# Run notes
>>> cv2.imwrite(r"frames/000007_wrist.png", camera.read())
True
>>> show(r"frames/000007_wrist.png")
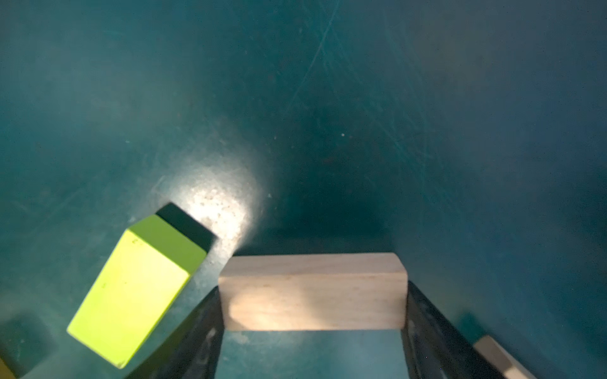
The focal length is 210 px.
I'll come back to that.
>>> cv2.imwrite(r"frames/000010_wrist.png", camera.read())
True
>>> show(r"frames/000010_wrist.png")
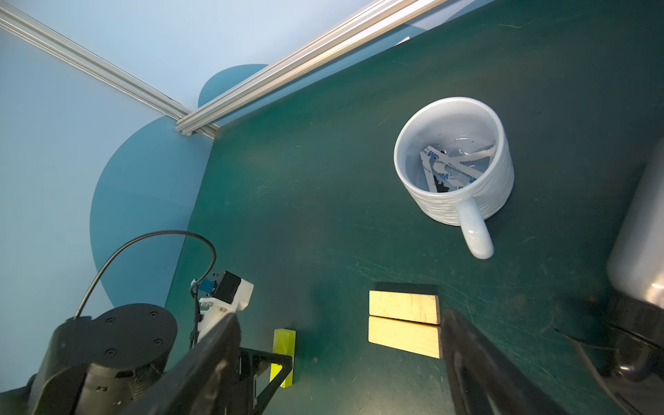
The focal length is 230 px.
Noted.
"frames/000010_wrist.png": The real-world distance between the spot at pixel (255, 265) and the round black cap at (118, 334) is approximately 26.6 cm.
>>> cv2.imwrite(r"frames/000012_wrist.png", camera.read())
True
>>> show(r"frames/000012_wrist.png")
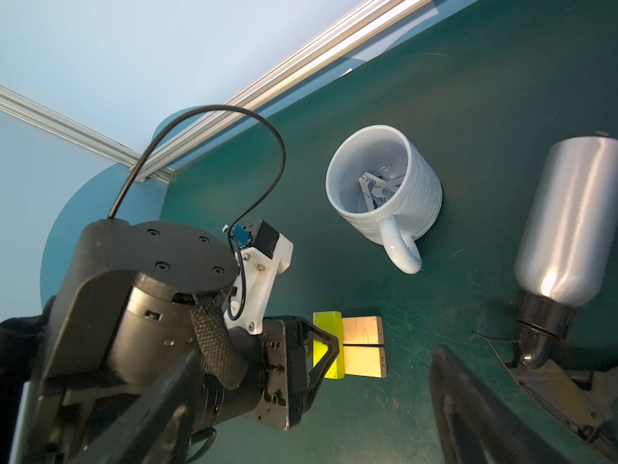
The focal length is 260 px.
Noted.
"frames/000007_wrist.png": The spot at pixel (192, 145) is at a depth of 9.0 cm.
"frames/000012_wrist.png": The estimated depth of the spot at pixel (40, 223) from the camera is 58.3 cm.
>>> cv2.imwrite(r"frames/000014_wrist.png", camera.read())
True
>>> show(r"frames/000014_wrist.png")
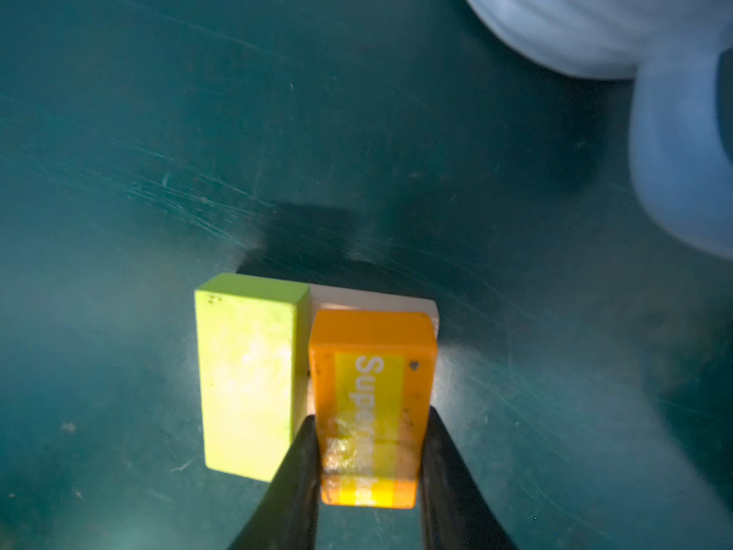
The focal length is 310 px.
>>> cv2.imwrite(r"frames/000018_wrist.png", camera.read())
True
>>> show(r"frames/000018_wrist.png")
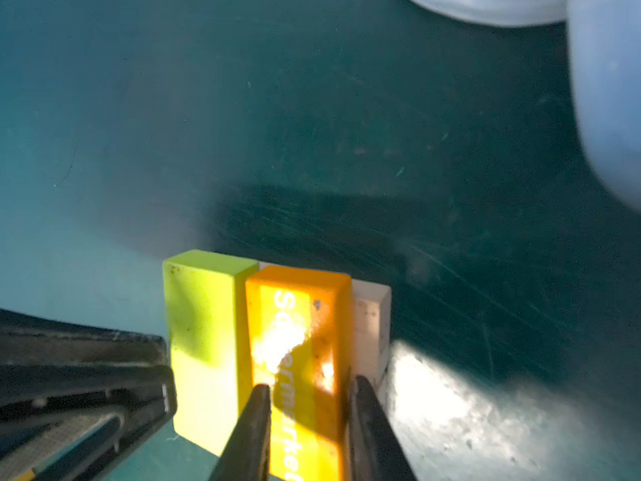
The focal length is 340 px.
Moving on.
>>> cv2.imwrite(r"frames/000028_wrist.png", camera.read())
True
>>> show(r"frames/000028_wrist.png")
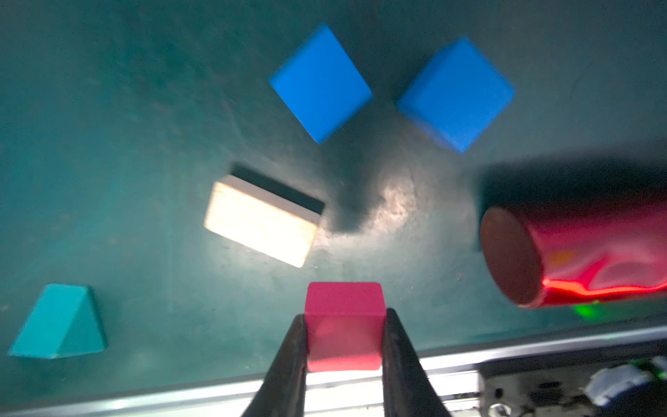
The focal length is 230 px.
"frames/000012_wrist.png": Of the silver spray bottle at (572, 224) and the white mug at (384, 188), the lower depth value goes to the silver spray bottle.
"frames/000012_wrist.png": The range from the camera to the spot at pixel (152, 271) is 12.1 cm.
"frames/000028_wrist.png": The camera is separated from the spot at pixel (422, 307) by 16.2 cm.
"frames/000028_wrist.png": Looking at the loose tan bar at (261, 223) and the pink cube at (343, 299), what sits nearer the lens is the pink cube.
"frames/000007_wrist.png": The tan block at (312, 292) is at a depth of 8.3 cm.
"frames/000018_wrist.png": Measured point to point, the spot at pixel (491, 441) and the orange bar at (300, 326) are 6.7 cm apart.
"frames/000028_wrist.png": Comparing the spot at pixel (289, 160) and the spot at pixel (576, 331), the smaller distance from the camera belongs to the spot at pixel (289, 160).
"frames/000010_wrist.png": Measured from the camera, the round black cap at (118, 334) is 16.9 cm away.
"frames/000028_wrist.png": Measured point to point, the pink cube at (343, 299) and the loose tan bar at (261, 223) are 6.4 cm apart.
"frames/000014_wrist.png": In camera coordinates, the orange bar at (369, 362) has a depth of 7.4 cm.
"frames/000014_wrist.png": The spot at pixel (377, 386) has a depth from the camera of 7.7 cm.
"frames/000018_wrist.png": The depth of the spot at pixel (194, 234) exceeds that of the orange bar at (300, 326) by 4.9 cm.
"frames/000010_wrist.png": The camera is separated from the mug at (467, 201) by 19.1 cm.
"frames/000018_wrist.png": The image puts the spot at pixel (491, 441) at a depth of 11.0 cm.
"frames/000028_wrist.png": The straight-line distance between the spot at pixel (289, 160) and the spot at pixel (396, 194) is 6.5 cm.
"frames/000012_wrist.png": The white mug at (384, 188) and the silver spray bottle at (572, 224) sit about 16.5 cm from each other.
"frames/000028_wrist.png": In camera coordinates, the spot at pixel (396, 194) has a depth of 13.8 cm.
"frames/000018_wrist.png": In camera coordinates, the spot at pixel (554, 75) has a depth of 8.3 cm.
